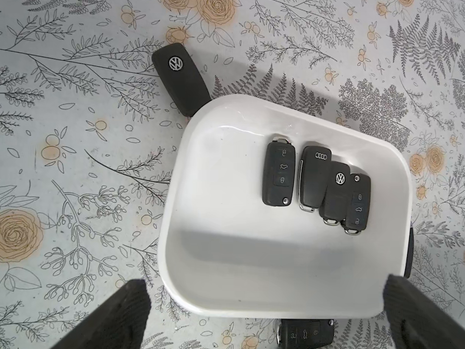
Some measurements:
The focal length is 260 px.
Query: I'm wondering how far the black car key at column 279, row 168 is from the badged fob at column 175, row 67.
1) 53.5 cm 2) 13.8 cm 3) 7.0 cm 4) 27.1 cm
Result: 2
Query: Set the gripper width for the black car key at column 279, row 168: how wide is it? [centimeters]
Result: 3.5 cm
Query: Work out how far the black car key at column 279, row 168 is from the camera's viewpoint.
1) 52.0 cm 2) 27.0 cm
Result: 2
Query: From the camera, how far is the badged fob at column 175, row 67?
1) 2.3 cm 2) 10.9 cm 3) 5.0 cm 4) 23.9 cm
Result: 4
